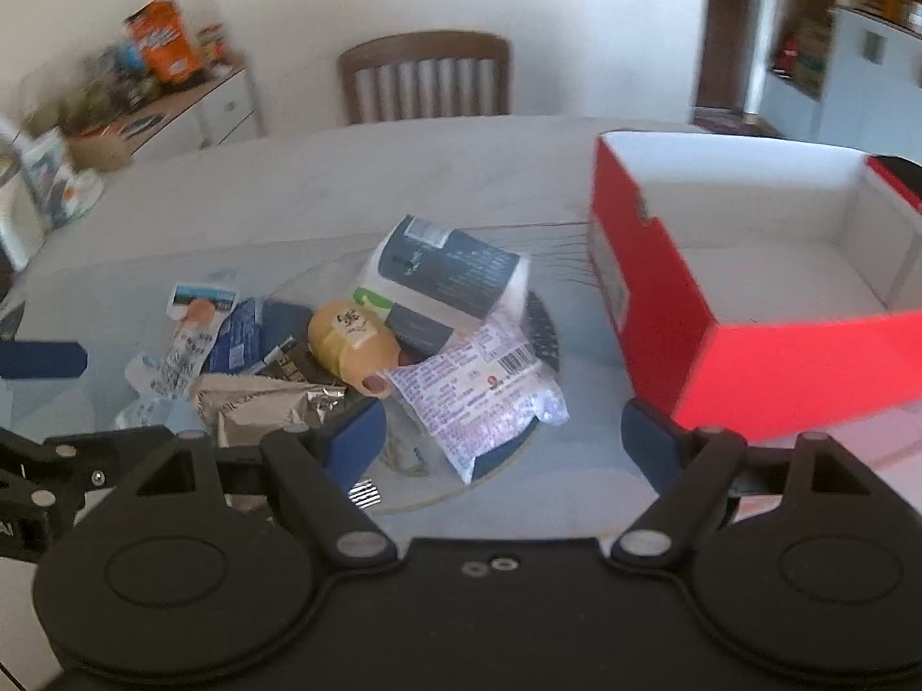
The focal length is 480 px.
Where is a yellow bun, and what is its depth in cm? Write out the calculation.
Position in the image: (353, 343)
Edge pixels: (337, 376), (378, 316)
Span in pixels = sqrt((378 - 337)^2 + (376 - 316)^2) = 73 px
Actual span ≈ 4.4 cm
Depth = focal length * actual span / span in pixels = 480 * 4.4 / 73 = 28.9 cm
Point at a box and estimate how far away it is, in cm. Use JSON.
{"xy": [779, 288], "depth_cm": 36.4}
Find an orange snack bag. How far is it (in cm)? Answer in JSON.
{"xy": [155, 29], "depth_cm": 78.5}
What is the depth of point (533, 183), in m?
0.502
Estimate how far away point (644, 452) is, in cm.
11.3
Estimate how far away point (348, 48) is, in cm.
110.6
